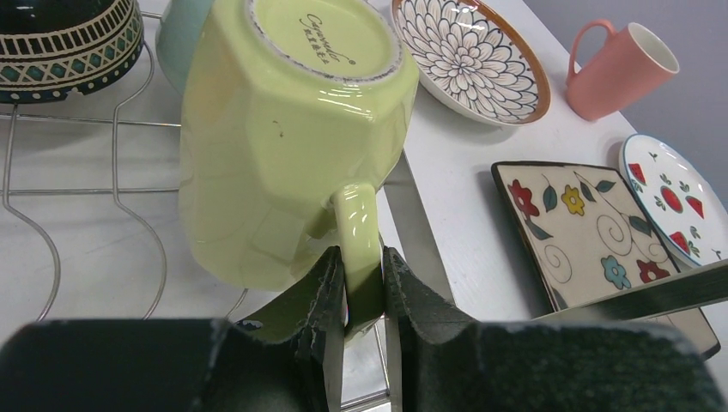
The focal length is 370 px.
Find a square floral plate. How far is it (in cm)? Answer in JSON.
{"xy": [592, 240], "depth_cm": 37.4}
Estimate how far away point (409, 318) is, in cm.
7.7
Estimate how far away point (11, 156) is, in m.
0.204
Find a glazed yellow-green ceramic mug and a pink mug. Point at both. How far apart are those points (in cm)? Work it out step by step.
Glazed yellow-green ceramic mug: pixel (301, 85), depth ≈ 9.4 cm
Pink mug: pixel (633, 64), depth ≈ 42.7 cm
Difference in the image plane ≈ 35.2 cm
Depth difference = 42.7 - 9.4 = 33.3 cm
Distance = √(difference in the image plane² + depth difference²) = √(35.2² + 33.3²) = 48.5 cm
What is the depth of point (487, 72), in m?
0.430
